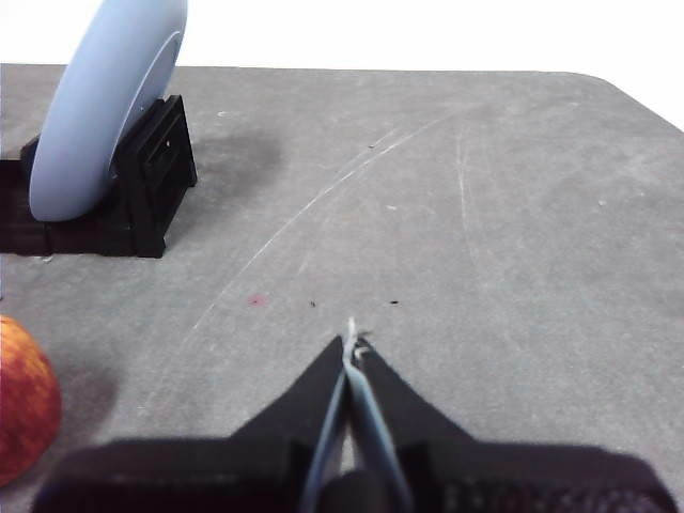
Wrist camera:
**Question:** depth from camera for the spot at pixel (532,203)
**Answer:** Estimated at 427 mm.

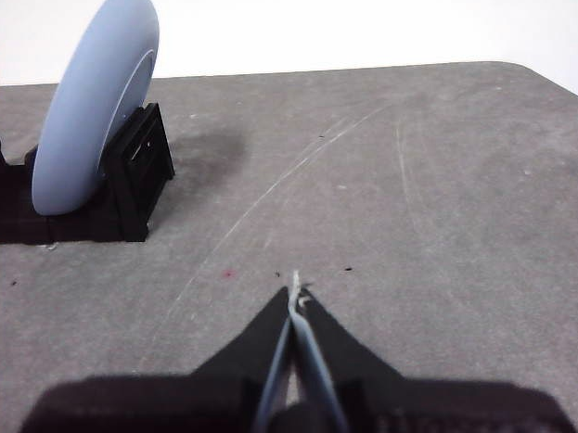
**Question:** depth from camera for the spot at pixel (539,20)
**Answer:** Estimated at 702 mm.

